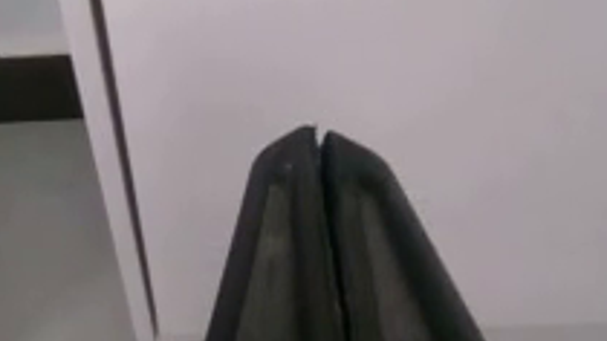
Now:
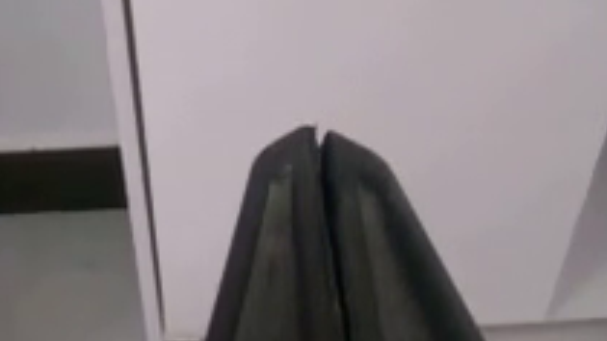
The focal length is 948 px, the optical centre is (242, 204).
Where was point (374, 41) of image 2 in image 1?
[453, 43]
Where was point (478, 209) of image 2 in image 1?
[558, 219]
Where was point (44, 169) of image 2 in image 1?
[15, 73]
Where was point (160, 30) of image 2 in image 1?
[152, 30]
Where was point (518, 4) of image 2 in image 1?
out of view
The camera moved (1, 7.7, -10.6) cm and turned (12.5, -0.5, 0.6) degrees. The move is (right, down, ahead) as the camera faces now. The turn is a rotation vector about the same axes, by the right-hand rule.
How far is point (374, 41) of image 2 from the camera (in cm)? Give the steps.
Match in image 1: (453, 43)
Lens distortion: small
Without the rotation = (453, 43) rotated by (-12.5, 0.5, -0.6) degrees = (458, 249)
Parallax in y = 249 - 41 = 208 px
Pixels from centre = 249 - 204 = 45 px
Depth = (focal length * move down - pixels from centre * move ahead) / parallax = (948 * 7.7 - 45 * (-10.6)) / 208 = (7299.6 - (-477)) / 208 = 7776.6 / 208 = 37.4 cm
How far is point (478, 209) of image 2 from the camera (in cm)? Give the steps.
Match in image 1: (558, 219)
Lens distortion: small
Without the rotation = (558, 219) rotated by (-12.5, 0.5, -0.6) degrees = (577, 427)
Parallax in y = 427 - 209 = 218 px
Pixels from centre = 427 - 204 = 223 px
Depth = (focal length * move down - pixels from centre * move ahead) / parallax = (948 * 7.7 - 223 * (-10.6)) / 218 = (7299.6 - (-2363.8)) / 218 = 9663.4 / 218 = 44.3 cm
